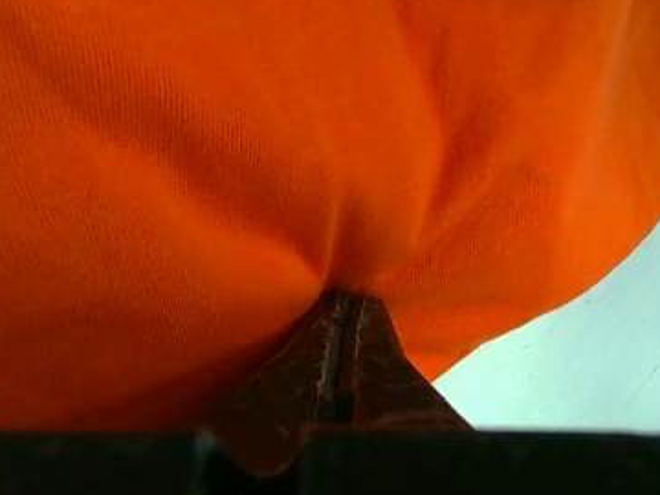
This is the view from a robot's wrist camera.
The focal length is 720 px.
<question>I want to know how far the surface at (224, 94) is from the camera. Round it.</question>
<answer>11 cm</answer>
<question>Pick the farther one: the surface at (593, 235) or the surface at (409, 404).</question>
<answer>the surface at (593, 235)</answer>
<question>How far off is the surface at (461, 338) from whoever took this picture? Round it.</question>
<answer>16 cm</answer>
